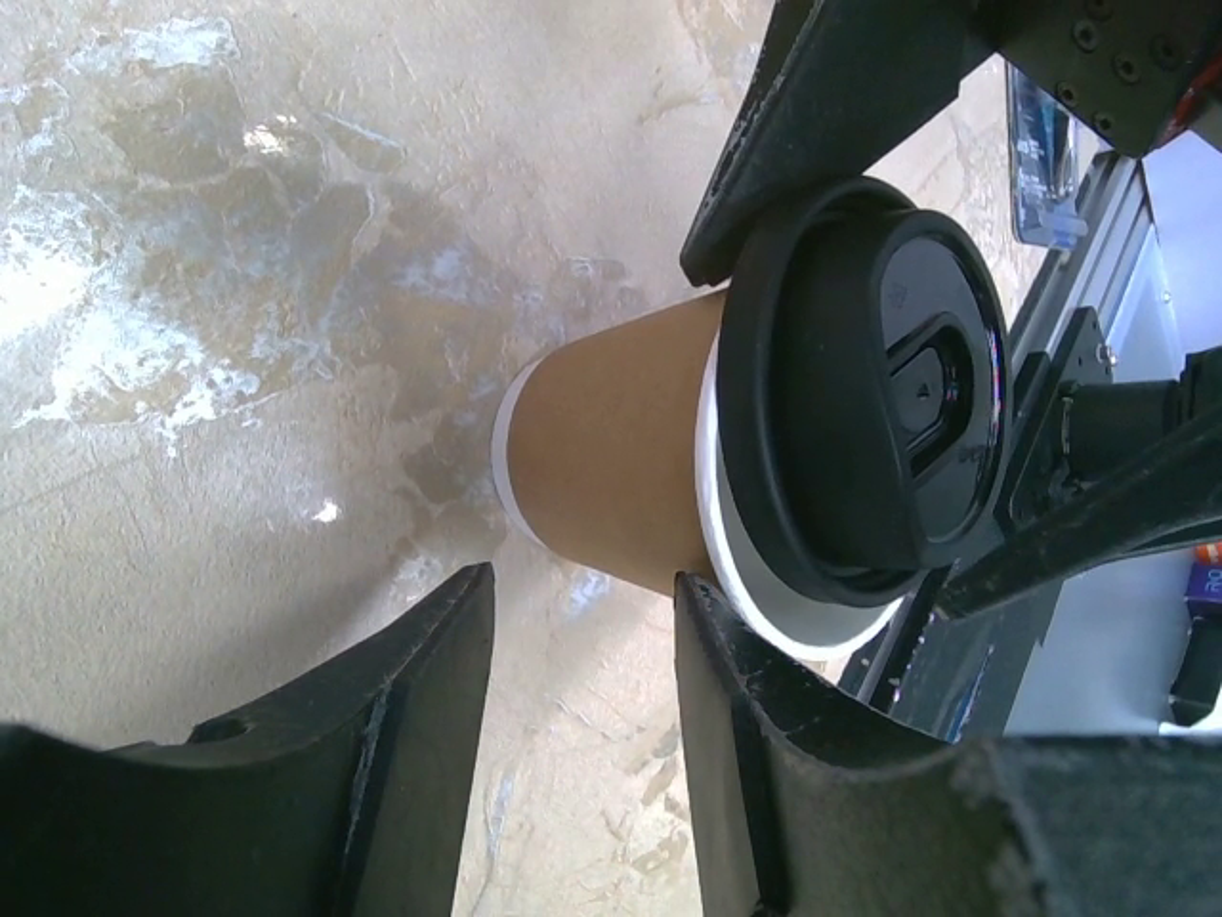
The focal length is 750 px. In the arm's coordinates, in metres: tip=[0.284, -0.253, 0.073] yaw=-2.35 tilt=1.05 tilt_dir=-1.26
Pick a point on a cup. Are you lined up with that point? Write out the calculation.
Cup: pixel (611, 461)
Going straight down, the gripper lands at: (437, 563)
Gap right in the image ≈ 0.011 m
Gap up in the image ≈ 0.025 m
Image right, in the arm's axes = (cos(yaw), sin(yaw)) = (cos(-2.35), sin(-2.35)) = (-0.703, -0.711)
Image up, in the arm's axes = (-sin(yaw), cos(yaw)) = (0.711, -0.703)
Move = gap right · image right + gap up · image up = 0.011 · (-0.703, -0.711) + 0.025 · (0.711, -0.703) = (0.010, -0.025) m
New position = tip + move = (0.284, -0.253) + (0.010, -0.025) = (0.294, -0.278) m
Length of the move = √(0.010² + (-0.025)²) = 0.027 m
Lined up (within 0.02 m)? 0.027 ≥ 0.02, so no
